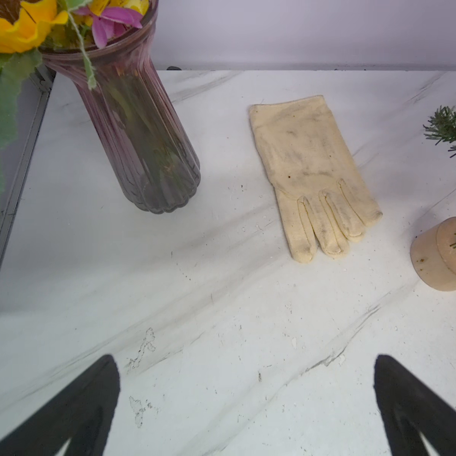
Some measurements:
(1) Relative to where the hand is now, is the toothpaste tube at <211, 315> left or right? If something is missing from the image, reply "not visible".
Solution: not visible
